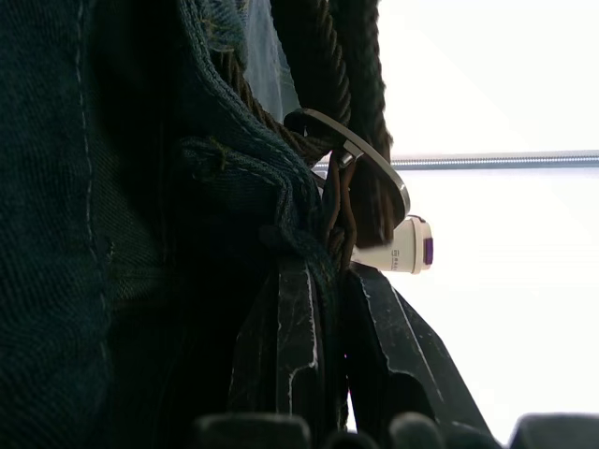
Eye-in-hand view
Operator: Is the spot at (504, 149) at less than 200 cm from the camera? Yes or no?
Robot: yes
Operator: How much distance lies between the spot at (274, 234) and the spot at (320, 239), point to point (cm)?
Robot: 1.2 cm
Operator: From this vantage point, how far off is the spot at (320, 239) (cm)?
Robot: 9.5 cm
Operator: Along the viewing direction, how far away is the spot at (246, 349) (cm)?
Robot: 6.6 cm
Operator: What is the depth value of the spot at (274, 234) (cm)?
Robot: 9.2 cm
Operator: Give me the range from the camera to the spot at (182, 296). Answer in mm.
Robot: 104 mm
